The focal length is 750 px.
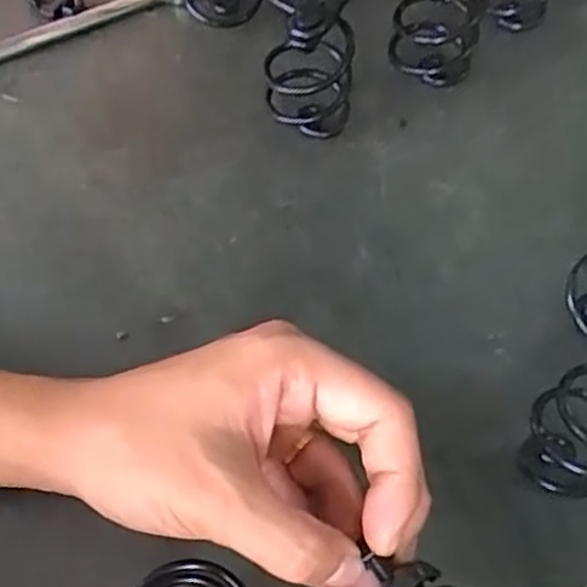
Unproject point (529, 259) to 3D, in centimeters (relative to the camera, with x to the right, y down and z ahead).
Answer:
(11.0, -1.3, 39.7)

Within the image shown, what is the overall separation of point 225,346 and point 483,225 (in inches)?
7.59

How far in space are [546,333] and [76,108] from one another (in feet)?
0.886

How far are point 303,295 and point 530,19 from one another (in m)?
0.225

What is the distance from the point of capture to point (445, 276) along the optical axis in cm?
38.3

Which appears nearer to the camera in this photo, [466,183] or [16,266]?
[16,266]

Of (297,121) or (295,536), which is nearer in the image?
(295,536)

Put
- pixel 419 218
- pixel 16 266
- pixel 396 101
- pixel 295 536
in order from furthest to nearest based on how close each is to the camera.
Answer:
pixel 396 101 → pixel 419 218 → pixel 16 266 → pixel 295 536

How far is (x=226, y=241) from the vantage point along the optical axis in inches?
15.16

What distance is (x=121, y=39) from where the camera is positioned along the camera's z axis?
1.503 feet

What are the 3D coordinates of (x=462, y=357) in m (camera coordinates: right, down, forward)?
(0.076, 0.032, 0.370)

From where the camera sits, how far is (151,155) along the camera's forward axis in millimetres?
412

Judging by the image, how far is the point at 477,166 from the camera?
1.396 ft

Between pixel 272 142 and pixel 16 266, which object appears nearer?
pixel 16 266

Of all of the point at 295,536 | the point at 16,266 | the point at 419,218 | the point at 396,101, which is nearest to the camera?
the point at 295,536

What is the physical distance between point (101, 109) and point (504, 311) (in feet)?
0.782

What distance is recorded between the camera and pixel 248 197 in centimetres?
39.9

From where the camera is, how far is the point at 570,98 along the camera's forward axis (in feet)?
1.511

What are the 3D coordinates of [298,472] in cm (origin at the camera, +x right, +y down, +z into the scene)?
(0.1, 6.9, 28.7)

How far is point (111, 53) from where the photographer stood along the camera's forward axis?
451 millimetres

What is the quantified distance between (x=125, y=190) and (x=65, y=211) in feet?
0.112

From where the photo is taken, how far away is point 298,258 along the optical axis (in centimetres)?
37.9

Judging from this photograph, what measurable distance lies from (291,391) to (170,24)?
294mm
